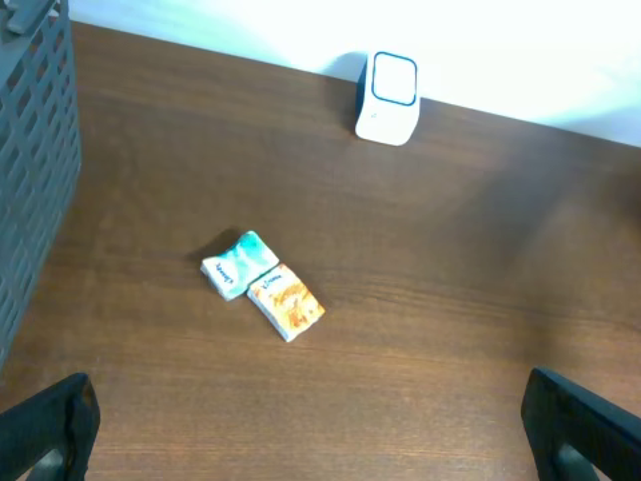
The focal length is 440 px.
| estimated 3D distance, pixel <378, 397> to pixel <116, 253> | 0.337 m |
| viewer distance to pixel <116, 253> | 0.487 m |
| camera-to-pixel <96, 270> distance | 0.471 m |
| pixel <533, 40> distance to camera | 0.704 m |
| farther item, pixel <378, 397> vs pixel <504, 328> | pixel <504, 328> |
